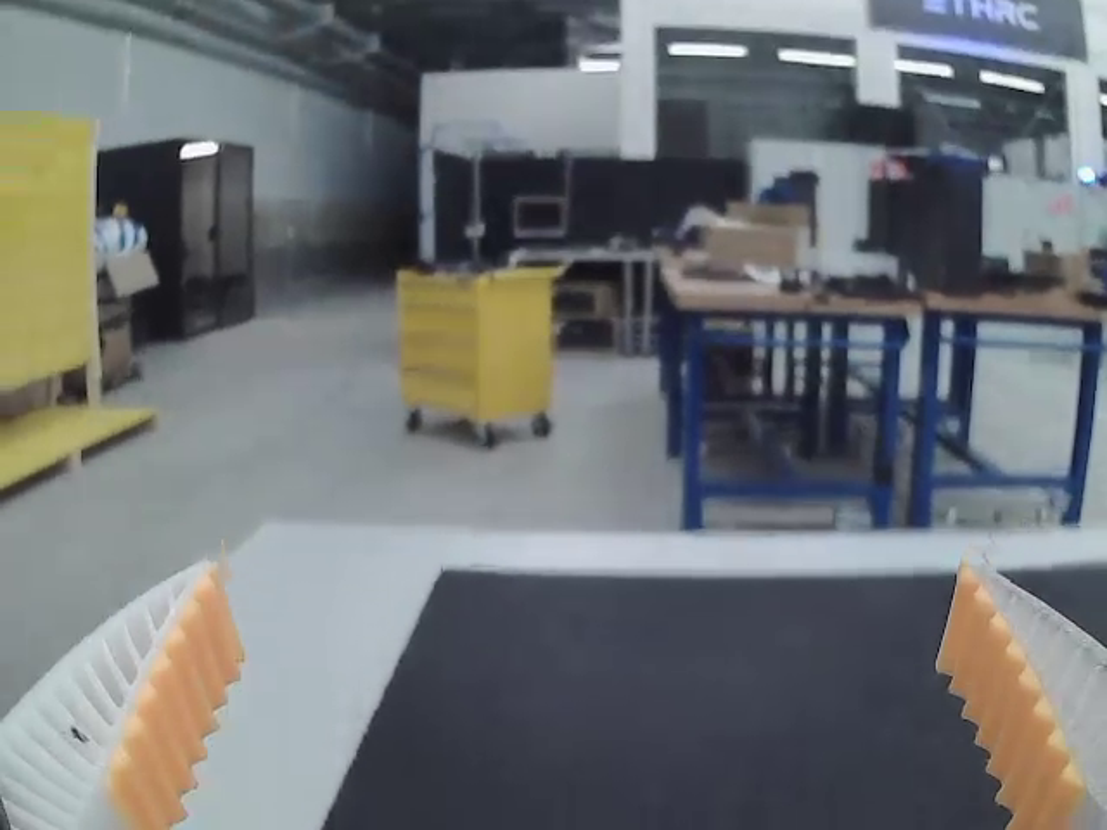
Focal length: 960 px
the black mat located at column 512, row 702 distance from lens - 73 cm
